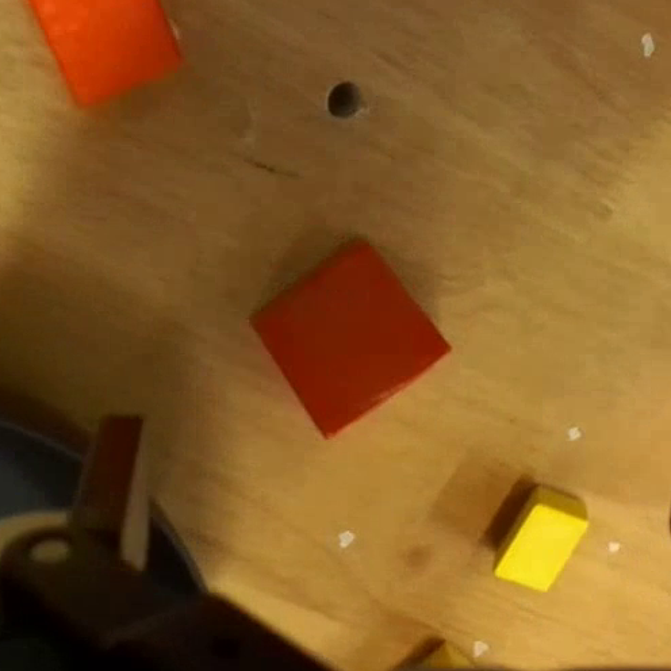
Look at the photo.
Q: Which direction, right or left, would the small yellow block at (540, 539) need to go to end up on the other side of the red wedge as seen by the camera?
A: left
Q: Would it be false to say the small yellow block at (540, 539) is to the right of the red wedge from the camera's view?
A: no
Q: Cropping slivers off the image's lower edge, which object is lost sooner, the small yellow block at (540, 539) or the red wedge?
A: the small yellow block
